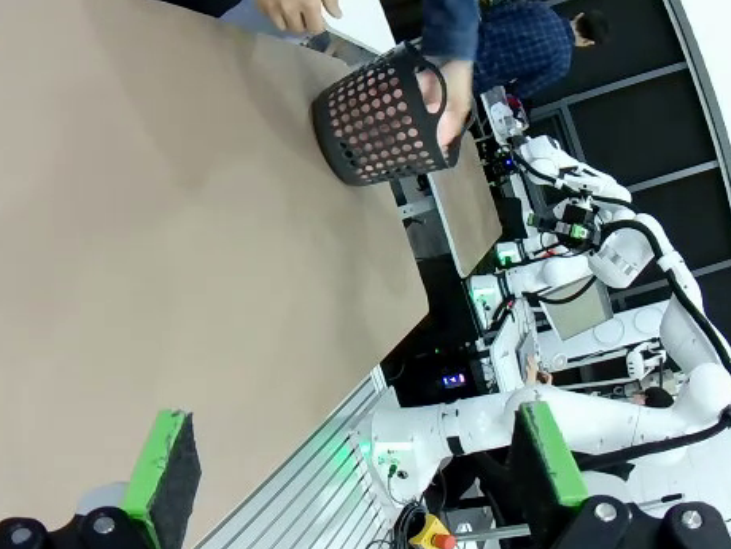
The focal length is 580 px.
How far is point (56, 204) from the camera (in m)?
0.458
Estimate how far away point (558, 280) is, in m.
2.064
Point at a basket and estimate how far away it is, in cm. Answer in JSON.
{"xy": [382, 118], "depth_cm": 92.3}
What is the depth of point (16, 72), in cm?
44.0
